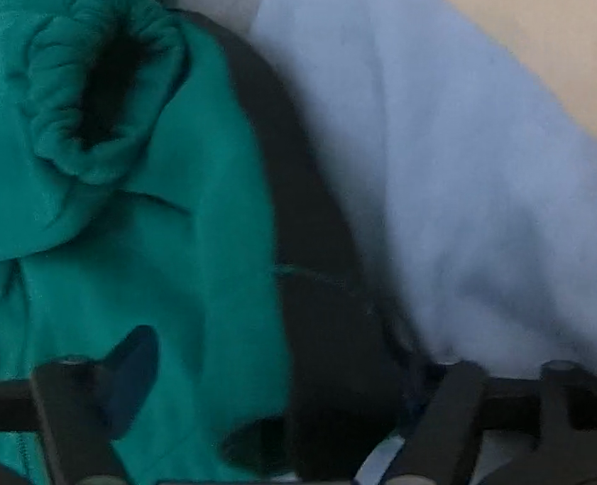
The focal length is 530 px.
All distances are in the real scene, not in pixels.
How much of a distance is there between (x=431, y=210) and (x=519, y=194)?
2.6 cm

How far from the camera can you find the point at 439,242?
136 millimetres

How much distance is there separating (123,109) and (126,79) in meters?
0.01

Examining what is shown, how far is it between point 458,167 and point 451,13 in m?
0.04

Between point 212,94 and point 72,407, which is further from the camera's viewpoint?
point 212,94

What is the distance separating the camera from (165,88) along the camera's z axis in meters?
0.18

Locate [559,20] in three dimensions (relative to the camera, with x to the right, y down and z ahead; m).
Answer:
(0.067, -0.054, 0.112)

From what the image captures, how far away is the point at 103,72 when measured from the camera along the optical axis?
19.4 cm

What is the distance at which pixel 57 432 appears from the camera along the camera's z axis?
0.07 m

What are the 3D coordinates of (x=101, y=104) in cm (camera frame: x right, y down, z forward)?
(-7.6, -5.4, 19.1)

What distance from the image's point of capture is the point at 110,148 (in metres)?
0.18

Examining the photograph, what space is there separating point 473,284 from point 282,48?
109 millimetres

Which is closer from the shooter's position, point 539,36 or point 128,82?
point 539,36

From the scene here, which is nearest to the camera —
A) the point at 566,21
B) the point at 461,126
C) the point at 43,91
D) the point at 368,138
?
the point at 566,21

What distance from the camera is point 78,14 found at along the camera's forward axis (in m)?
0.18

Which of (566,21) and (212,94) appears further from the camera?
(212,94)

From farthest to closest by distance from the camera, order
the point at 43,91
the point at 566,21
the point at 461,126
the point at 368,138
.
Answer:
the point at 43,91 → the point at 368,138 → the point at 461,126 → the point at 566,21

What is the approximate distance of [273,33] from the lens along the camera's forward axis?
0.19m

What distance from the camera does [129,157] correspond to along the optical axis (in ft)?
0.60

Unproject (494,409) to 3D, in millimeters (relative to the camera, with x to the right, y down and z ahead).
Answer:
(36, 30, 88)

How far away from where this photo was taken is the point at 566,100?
4.39 inches

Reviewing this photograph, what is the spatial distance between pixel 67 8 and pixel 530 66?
0.18m
